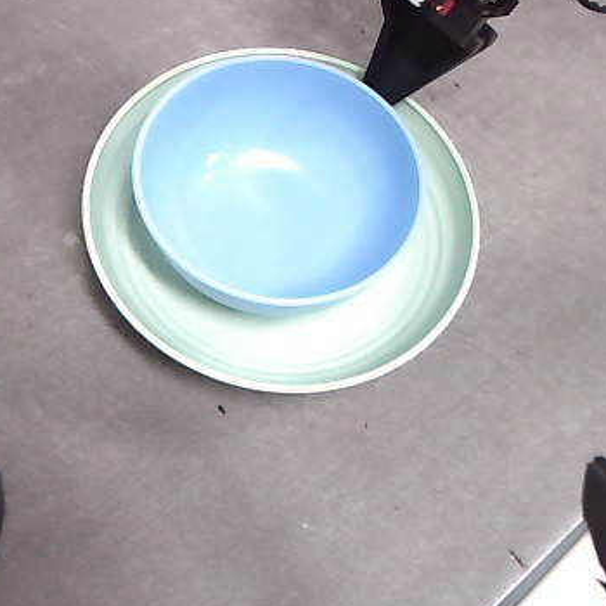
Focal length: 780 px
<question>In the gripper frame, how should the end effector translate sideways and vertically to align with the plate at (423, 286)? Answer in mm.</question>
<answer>right: 70 / down: 79</answer>
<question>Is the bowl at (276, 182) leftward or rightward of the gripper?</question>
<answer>left</answer>
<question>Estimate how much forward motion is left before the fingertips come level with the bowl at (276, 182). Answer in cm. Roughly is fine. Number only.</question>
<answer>35</answer>
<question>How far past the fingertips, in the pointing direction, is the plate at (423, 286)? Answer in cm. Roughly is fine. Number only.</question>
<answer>31</answer>
